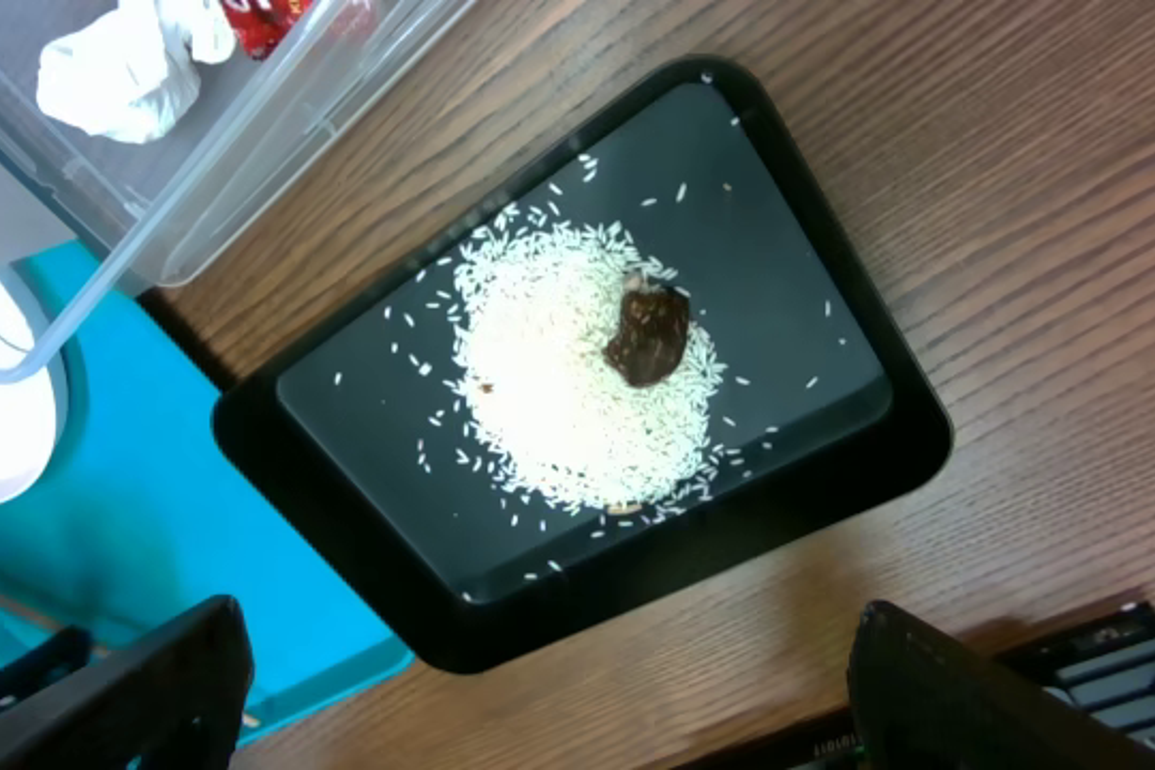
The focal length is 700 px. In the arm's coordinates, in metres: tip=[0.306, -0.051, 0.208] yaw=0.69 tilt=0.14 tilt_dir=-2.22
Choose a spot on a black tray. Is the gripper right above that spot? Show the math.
Black tray: at (482, 584)
Where the gripper would land: (620, 238)
Gap right in the image: about -0.065 m
Gap up in the image: about -0.197 m
Image right, in the arm's axes = (cos(yaw), sin(yaw)) = (cos(0.69), sin(0.69)) = (0.771, 0.637)
Image up, in the arm's axes = (-sin(yaw), cos(yaw)) = (-0.637, 0.771)
Move = gap right * image right + gap up * image up = -0.065 * (0.771, 0.637) + (-0.197) * (-0.637, 0.771) = (0.075, -0.193) m
Goal = tip + move = (0.306, -0.051) + (0.075, -0.193) = (0.381, -0.244) m
Distance to move = sqrt(0.075^2 + (-0.193)^2) = 0.207 m
Lined up (within 0.02 m)? 0.207 >= 0.02, so no
